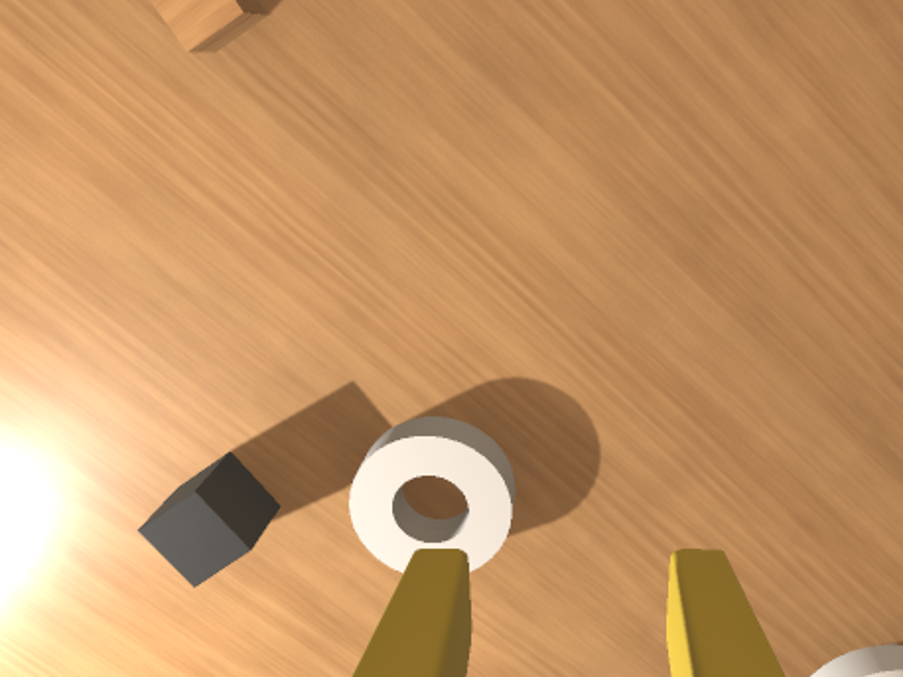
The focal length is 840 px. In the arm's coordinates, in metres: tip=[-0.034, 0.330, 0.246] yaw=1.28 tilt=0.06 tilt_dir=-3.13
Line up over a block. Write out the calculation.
Block: pixel (206, 0)
Going straight down, the gripper lands at: (581, 230)
Error right in the picture ~ -0.126 m
Error up in the picture ~ 0.080 m
Picture right, in the arm's axes = (cos(yaw), sin(yaw)) = (cos(1.28), sin(1.28)) = (0.287, 0.958)
Picture up, in the arm's axes = (-sin(yaw), cos(yaw)) = (-0.958, 0.287)
Move = error right * picture right + error up * picture up = -0.126 * (0.287, 0.958) + 0.080 * (-0.958, 0.287) = (-0.113, -0.098) m
New position = tip + move = (-0.034, 0.330) + (-0.113, -0.098) = (-0.147, 0.232) m
Distance to move = sqrt((-0.113)**2 + (-0.098)**2) = 0.150 m
Lined up before the move (within 0.02 m)? 0.150 >= 0.02, so no
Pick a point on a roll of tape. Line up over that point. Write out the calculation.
Roll of tape: pixel (440, 456)
Going straight down, the gripper lands at: (581, 230)
Error right in the picture ~ -0.056 m
Error up in the picture ~ -0.090 m
Picture right, in the arm's axes = (cos(yaw), sin(yaw)) = (cos(1.28), sin(1.28)) = (0.287, 0.958)
Picture up, in the arm's axes = (-sin(yaw), cos(yaw)) = (-0.958, 0.287)
Move = error right * picture right + error up * picture up = -0.056 * (0.287, 0.958) + (-0.090) * (-0.958, 0.287) = (0.070, -0.079) m
New position = tip + move = (-0.034, 0.330) + (0.070, -0.079) = (0.036, 0.251) m
Distance to move = sqrt(0.070**2 + (-0.079)**2) = 0.106 m
Lined up before the move (within 0.02 m)? 0.106 >= 0.02, so no
